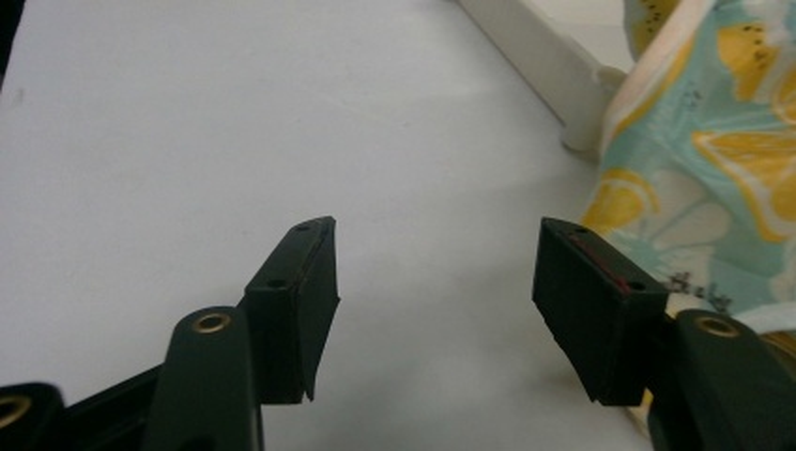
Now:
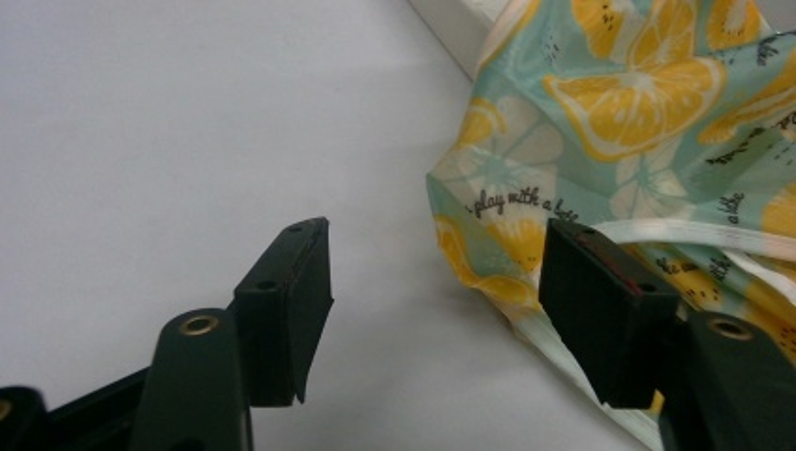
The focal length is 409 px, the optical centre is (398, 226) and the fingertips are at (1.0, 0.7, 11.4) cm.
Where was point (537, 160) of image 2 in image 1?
[691, 242]
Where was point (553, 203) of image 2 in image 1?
[706, 290]
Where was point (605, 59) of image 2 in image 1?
[747, 101]
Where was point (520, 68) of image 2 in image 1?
[672, 132]
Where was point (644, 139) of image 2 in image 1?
out of view
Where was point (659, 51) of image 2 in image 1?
out of view
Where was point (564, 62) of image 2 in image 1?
[705, 112]
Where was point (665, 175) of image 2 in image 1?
out of view
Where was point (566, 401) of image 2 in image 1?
out of view
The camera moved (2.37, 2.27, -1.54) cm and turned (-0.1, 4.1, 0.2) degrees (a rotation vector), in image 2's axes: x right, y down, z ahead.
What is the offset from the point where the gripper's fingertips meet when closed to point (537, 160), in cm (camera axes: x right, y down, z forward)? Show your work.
In image 1: (691, 242)
Lens distortion: small
Corrected for the turn = (691, 242) rotated by (0.1, -4.1, -0.2) degrees = (649, 240)
Shift in x = 649 − 537 = 112 px
Pixels from centre = 649 − 398 = 251 px
Depth = (focal length × move right − pixels from centre × move ahead) / shift = (409 × 2.37 − 251 × (-1.54)) / 112 = (969.33 − (-386.54)) / 112 = 1355.87 / 112 = 12.1 cm
Right of the camera = (x − centre x) × depth / focal length = (537 − 398) × 12.1 / 409 = 4.1 cm
Down from the camera = (y − centre y) × depth / focal length = (160 − 226) × 12.1 / 409 = -2.0 cm
From the fingertips = (right, down, depth) − fingertips = (4.1, -2.0, 12.1) − (1.0, 0.7, 11.4) = (3.1, -2.7, 0.7) cm
Between the fingers? no
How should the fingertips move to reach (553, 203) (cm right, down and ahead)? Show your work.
In image 1: (706, 290)
Lens distortion: small
Corrected for the turn = (706, 290) rotated by (0.1, -4.1, -0.2) degrees = (663, 285)
Shift in x = 663 − 553 = 110 px
Pixels from centre = 663 − 398 = 265 px
Depth = (focal length × move right − pixels from centre × move ahead) / shift = (409 × 2.37 − 265 × (-1.54)) / 110 = (969.33 − (-408.1)) / 110 = 1377.43 / 110 = 12.5 cm
Right of the camera = (x − centre x) × depth / focal length = (553 − 398) × 12.5 / 409 = 4.7 cm
Down from the camera = (y − centre y) × depth / focal length = (203 − 226) × 12.5 / 409 = -0.7 cm
From the fingertips = (right, down, depth) − fingertips = (4.7, -0.7, 12.5) − (1.0, 0.7, 11.4) = (3.7, -1.4, 1.1) cm
Between the fingers? no
